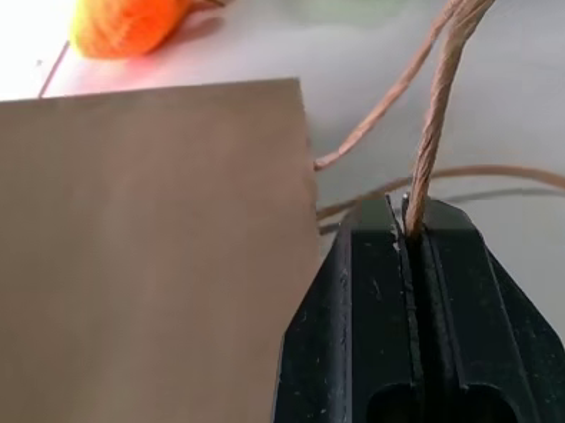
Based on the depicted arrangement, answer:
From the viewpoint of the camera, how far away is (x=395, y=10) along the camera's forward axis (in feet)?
0.87

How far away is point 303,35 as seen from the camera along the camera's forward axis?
278 mm

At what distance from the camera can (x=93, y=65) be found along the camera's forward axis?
332 millimetres

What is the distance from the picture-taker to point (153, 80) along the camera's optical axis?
0.985ft

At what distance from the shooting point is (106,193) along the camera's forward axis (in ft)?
0.57

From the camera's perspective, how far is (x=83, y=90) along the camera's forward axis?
1.044 ft

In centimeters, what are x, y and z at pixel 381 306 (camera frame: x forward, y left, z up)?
(6.5, -1.1, -1.1)

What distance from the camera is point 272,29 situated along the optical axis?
0.29 m

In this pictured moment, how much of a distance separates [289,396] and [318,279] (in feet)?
0.06

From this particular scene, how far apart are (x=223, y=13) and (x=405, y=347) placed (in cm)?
29.1

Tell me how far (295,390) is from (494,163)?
14.9 centimetres

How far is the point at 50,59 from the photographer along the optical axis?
357 millimetres

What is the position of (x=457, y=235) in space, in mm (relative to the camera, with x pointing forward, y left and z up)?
(73, -23, -3)

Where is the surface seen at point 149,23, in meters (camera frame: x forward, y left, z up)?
(0.296, 0.069, 0.098)

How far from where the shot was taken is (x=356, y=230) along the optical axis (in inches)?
3.00
